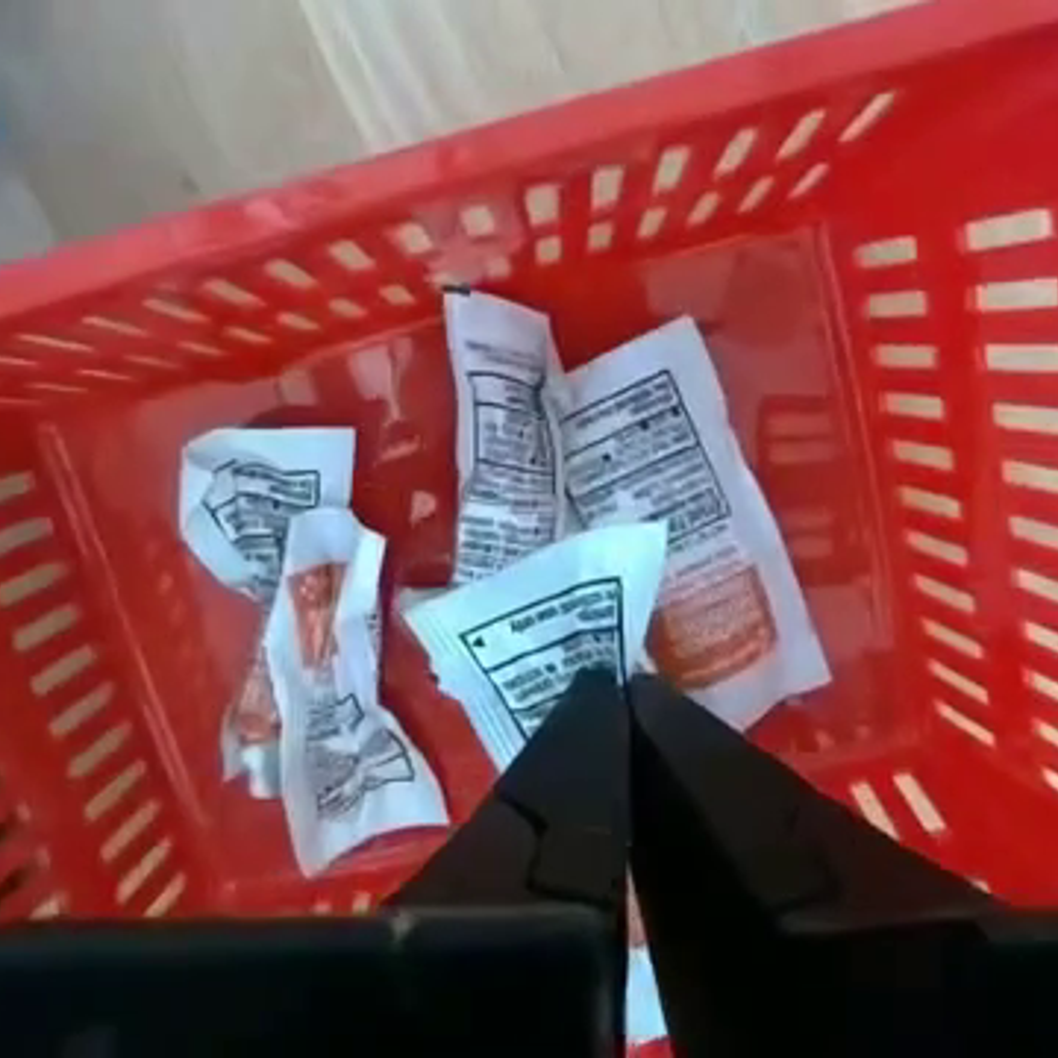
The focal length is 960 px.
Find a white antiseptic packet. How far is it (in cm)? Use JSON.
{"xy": [501, 342], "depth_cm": 13.3}
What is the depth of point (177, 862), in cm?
15.7
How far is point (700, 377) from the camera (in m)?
0.137
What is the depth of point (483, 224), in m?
0.103
